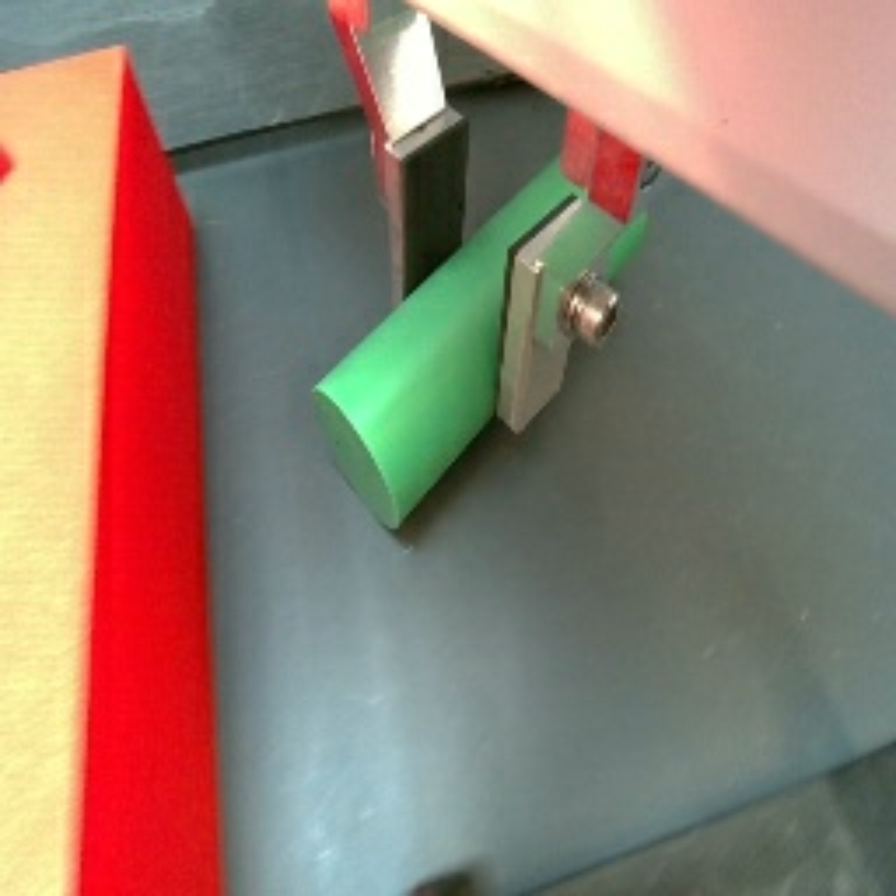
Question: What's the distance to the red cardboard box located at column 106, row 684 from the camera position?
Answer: 8.4cm.

